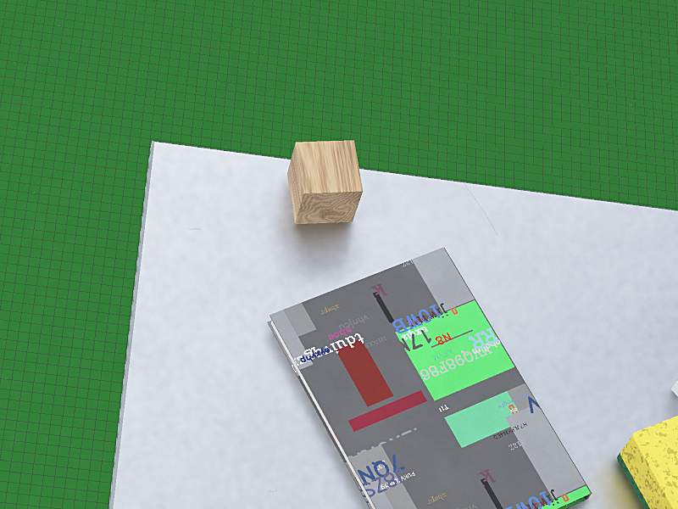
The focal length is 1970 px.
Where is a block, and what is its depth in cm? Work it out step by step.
Position in the image: (325, 181)
Opposite edges: (323, 141), (326, 222)
Apparent size = sqrt((326 - 323)^2 + (222 - 141)^2) = 81 px
Physical size ≈ 5.4 cm
Depth = focal length * physical size / apparent size = 1970 * 5.4 / 81 = 131.3 cm
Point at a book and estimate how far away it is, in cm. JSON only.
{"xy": [425, 394], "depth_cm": 125.3}
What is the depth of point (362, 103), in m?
2.51
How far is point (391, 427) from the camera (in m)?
1.24
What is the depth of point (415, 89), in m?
2.54
